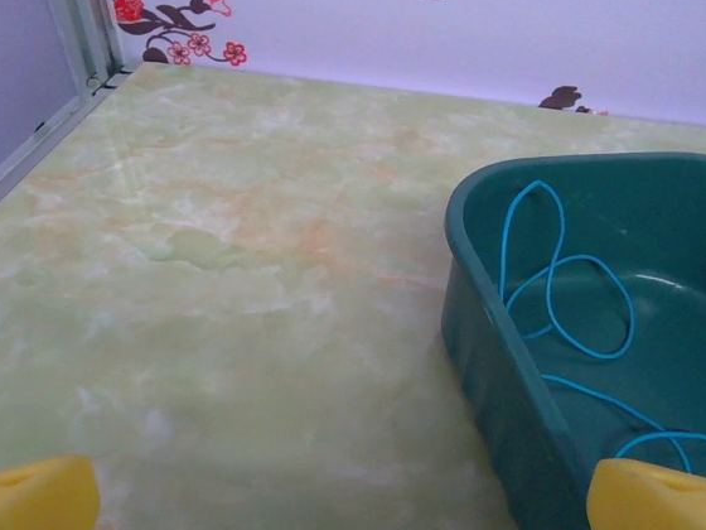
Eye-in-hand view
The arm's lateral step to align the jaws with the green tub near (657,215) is 141 millimetres right.
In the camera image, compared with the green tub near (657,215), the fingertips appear lower.
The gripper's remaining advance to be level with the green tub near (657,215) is 146 millimetres.
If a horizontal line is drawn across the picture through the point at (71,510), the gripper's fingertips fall above it.
